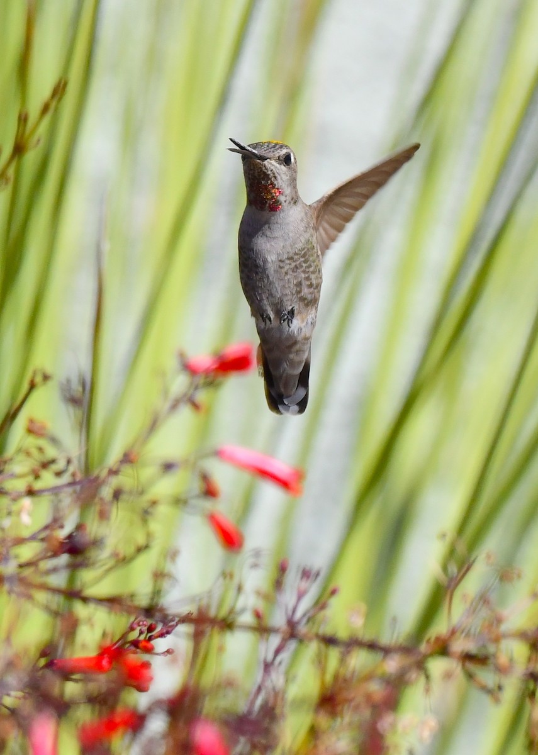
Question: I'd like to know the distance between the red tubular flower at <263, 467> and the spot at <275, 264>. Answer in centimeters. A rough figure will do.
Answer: ~6 cm.

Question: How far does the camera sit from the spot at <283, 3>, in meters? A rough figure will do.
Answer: ~0.50 m.

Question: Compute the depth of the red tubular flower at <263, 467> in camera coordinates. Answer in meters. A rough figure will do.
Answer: ~0.36 m.

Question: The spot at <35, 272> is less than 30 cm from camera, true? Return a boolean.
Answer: False

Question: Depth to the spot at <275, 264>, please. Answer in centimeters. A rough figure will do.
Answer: ~35 cm.

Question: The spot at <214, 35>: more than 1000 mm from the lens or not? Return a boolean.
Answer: False

